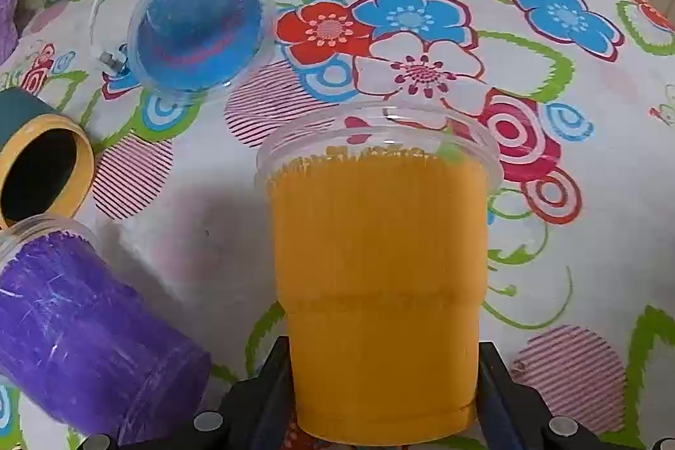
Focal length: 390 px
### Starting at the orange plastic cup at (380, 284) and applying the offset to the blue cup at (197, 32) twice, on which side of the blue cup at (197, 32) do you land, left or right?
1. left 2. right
1

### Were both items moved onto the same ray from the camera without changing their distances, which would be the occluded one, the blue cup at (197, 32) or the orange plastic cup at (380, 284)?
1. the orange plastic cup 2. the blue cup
2

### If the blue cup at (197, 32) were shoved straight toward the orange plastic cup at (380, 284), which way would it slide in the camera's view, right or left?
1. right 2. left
1

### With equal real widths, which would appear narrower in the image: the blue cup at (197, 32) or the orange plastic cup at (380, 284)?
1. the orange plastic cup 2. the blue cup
2

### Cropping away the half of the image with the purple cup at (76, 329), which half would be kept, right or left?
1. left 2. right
2

